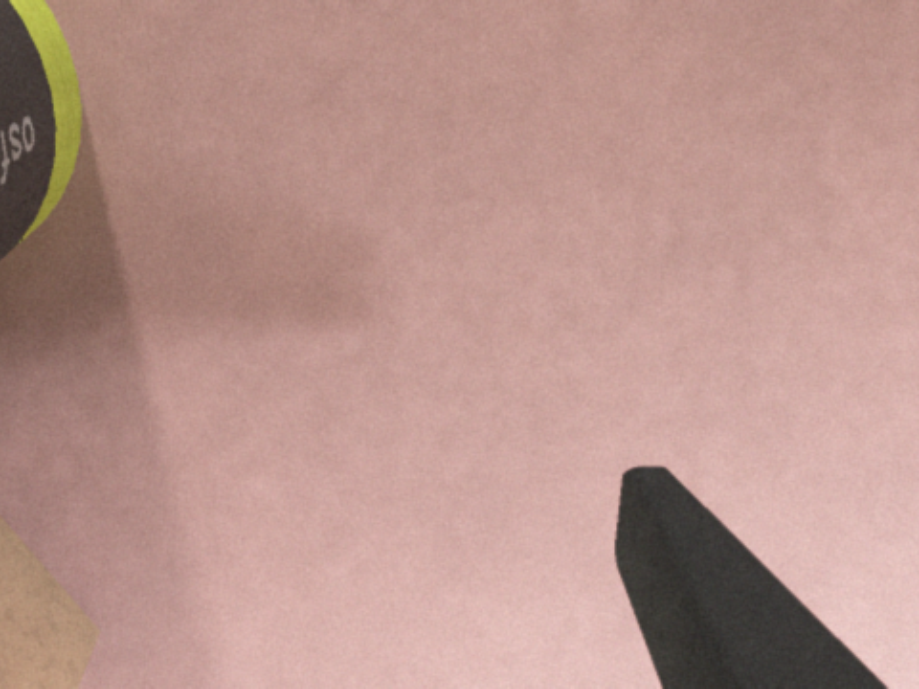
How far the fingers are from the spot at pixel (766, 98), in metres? 0.114 metres
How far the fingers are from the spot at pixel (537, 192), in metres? 0.086 metres
